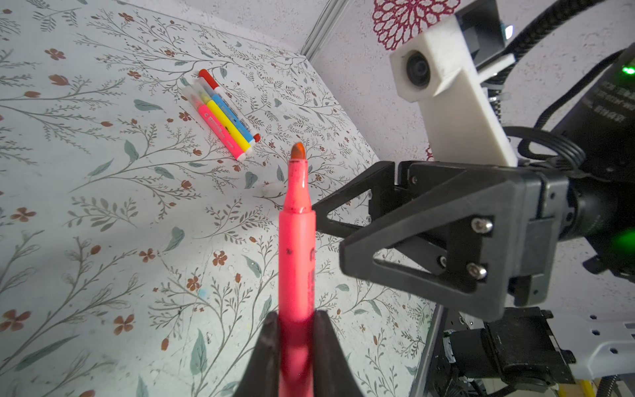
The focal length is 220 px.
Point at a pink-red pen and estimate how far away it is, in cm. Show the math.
Location: (297, 247)
Endpoints: (278, 269), (314, 270)
Size in pixels = √((314 - 278)² + (270 - 269)²) = 36 px
Real size ≈ 1.5 cm
Depth = focal length · real size / size in pixels = 220 · 1.5 / 36 = 9.2 cm
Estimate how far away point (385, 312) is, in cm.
35.6
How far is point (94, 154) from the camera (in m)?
0.231
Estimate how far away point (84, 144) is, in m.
0.230
